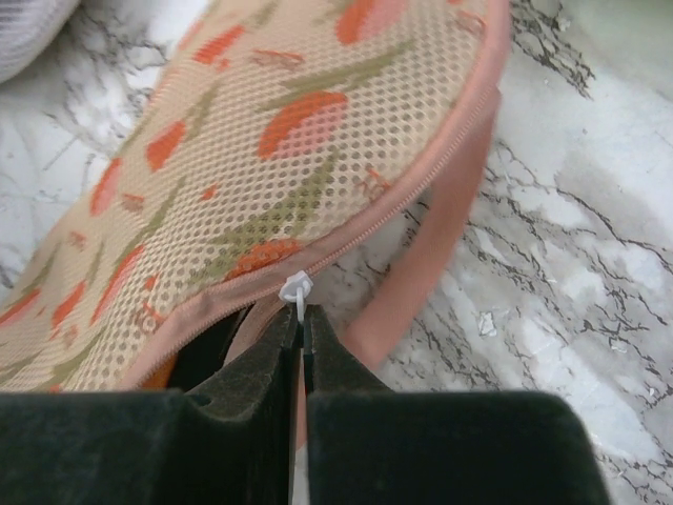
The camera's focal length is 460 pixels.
How far does the surface at (380,369) sit from the surface at (176,210)?
=> 0.122 meters
How far does the surface at (602,194) sit from the surface at (14,40)?
=> 0.295 meters
How far does the surface at (260,124) sit from the surface at (419,214)?
=> 0.101 meters
Estimate depth: the surface at (602,194).
=> 0.208 meters
